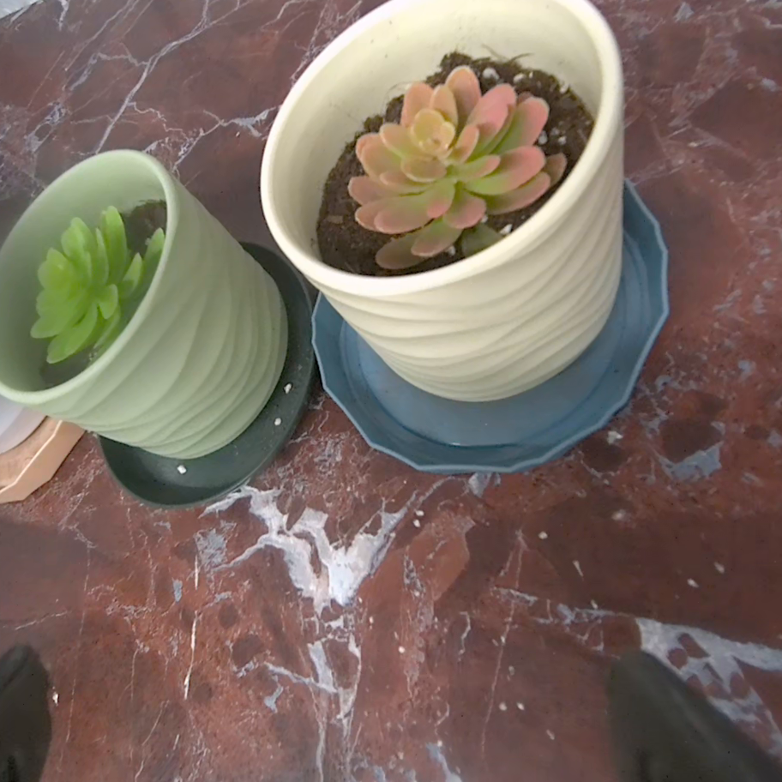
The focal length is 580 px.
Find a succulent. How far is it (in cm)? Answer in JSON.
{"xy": [455, 168], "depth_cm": 17.2}
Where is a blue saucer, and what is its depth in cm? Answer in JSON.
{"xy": [443, 436], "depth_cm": 22.7}
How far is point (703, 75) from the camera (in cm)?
23.8
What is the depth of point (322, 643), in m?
0.223
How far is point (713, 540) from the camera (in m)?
0.181
